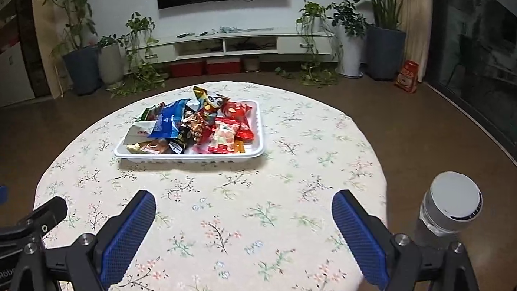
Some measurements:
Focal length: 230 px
The 3D distance between the blue packet at pixel (x=168, y=123) and the white tray at pixel (x=131, y=156) comes to 0.09m.
The physical width of the blue packet comes out to 0.04m.
